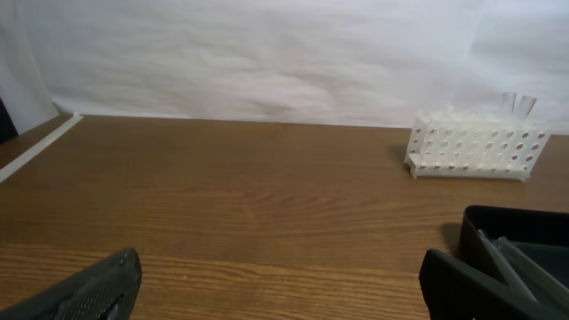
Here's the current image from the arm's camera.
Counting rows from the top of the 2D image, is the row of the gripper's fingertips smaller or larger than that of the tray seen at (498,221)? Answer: Larger
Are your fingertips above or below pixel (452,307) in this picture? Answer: Above
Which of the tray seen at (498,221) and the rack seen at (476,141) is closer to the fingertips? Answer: The tray
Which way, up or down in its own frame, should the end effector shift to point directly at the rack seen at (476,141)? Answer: Down
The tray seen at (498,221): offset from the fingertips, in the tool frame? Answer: Right by 24.8 cm / down by 13.5 cm / forward by 20.0 cm
